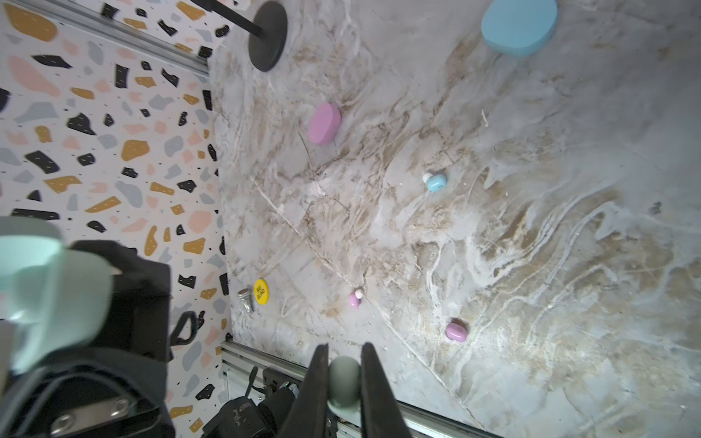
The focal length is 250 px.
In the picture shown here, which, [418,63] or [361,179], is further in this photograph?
[361,179]

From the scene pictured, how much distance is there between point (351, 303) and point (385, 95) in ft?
0.899

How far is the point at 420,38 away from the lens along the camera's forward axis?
11.63 inches

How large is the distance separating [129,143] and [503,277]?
772 mm

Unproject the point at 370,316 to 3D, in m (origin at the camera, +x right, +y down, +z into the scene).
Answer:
(0.035, 0.133, 0.354)

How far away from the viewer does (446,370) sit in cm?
28.7

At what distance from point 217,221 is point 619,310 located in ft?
2.544

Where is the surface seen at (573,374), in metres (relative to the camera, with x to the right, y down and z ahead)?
(0.202, 0.130, 0.217)

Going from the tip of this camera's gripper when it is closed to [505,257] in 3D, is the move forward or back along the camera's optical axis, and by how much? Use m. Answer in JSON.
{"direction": "forward", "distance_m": 0.152}

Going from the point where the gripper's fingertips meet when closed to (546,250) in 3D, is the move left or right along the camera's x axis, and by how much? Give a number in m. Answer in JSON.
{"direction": "right", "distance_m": 0.185}

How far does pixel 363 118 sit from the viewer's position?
0.351 m

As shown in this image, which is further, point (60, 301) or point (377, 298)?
point (377, 298)

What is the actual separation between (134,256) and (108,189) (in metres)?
0.578

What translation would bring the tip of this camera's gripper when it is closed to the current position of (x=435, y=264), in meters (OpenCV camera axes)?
(0.106, 0.001, 0.197)

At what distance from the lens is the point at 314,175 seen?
0.418 meters

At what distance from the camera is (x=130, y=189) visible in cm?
56.5

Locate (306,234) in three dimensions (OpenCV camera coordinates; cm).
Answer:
(-7.0, 2.8, 43.6)

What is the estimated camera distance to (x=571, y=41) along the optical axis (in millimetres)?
212

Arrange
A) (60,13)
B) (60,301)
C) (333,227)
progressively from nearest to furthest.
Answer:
(60,301)
(333,227)
(60,13)

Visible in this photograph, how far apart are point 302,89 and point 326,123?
113 mm

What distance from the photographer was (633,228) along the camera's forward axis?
19.2cm

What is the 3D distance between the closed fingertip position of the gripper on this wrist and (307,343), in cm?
38.7

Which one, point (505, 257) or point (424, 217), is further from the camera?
point (424, 217)

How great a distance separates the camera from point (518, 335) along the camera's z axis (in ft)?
0.792

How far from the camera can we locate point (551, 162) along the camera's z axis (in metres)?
0.222

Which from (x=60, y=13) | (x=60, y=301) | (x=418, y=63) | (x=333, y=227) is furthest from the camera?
(x=60, y=13)

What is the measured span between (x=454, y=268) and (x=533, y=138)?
5.60 inches
